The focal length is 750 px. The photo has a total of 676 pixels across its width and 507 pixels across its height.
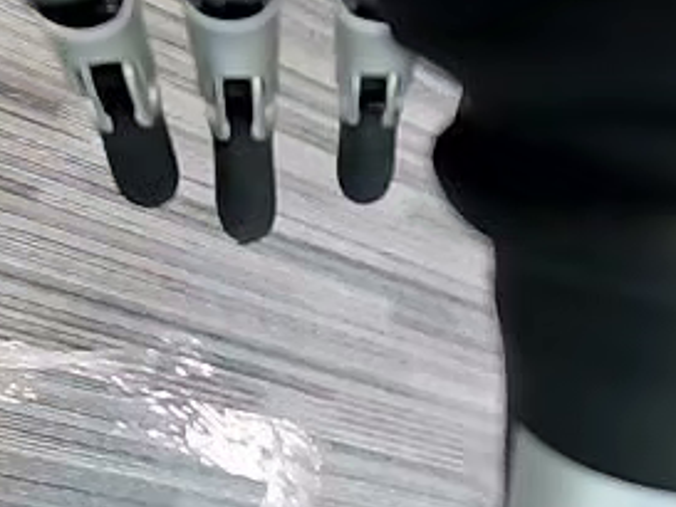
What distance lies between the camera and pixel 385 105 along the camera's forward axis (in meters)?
0.172

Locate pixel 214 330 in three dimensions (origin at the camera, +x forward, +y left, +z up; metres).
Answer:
(0.600, 0.100, -0.062)

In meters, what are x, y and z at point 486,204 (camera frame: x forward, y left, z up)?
(0.078, -0.015, 0.005)

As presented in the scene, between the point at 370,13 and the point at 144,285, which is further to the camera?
the point at 144,285

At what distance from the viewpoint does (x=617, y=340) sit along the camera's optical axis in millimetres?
70

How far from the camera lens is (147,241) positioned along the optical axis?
23.17 inches

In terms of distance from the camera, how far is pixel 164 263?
59.2 cm

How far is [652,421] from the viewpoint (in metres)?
0.070

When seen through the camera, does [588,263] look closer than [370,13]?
Yes

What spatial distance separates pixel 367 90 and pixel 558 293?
10.1 centimetres

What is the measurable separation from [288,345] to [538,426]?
55.7 centimetres

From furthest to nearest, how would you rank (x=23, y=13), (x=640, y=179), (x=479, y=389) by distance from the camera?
(x=479, y=389) > (x=23, y=13) > (x=640, y=179)

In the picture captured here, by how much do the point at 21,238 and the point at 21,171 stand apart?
0.160 feet

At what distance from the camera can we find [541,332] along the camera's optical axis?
0.075 metres

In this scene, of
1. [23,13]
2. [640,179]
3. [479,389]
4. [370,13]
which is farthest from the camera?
[479,389]

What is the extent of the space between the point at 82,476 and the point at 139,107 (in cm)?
44.0

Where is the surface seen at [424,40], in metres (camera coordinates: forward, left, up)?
(0.077, -0.009, 0.021)

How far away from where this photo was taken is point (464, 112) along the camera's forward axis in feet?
0.266

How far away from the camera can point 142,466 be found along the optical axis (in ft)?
1.828

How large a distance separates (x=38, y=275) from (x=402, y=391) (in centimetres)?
32.1

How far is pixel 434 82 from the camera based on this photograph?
0.738 metres

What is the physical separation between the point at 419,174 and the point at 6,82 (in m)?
0.354

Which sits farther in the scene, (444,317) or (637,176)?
(444,317)
